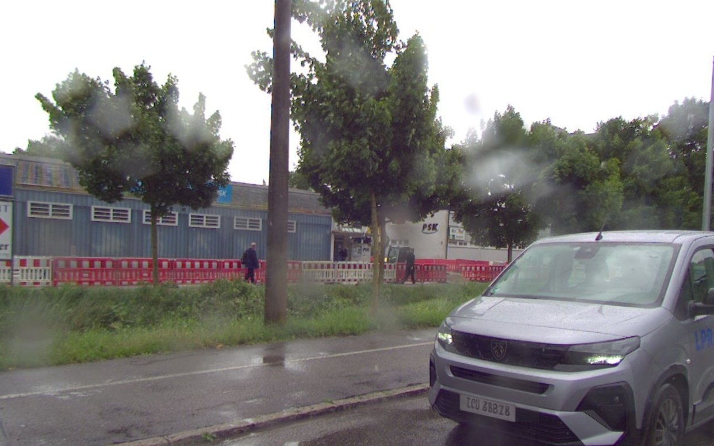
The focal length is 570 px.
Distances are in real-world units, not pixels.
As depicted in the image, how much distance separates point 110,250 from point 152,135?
17.9 meters

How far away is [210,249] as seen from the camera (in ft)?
115

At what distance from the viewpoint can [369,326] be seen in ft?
36.2

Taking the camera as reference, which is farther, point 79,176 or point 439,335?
point 79,176

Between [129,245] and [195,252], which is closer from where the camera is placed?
[129,245]

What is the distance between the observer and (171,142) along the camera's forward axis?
50.2 ft

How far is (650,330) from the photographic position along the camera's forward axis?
4034 mm

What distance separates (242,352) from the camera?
349 inches

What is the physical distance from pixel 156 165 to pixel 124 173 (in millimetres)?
1094

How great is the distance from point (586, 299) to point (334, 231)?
37567 millimetres

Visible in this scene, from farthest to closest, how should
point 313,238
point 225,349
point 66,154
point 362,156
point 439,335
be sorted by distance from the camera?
1. point 313,238
2. point 66,154
3. point 362,156
4. point 225,349
5. point 439,335

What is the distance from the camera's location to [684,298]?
509cm

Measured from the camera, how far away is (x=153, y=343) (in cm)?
801

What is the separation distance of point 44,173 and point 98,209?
3.59 m

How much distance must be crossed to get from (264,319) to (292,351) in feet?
6.48

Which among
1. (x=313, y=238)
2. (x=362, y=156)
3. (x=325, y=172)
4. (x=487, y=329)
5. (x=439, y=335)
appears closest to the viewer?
(x=487, y=329)

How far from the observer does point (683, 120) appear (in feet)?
167

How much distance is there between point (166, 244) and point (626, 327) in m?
31.8

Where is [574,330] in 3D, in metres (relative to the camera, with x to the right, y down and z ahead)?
(1.48, 0.72, 3.98)

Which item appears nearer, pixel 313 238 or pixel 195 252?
pixel 195 252

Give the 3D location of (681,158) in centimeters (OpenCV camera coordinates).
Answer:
(2311, -438, 4280)

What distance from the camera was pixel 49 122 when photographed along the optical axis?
15.3 metres

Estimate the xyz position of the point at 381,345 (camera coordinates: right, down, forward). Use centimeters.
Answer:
(38, 189, 910)
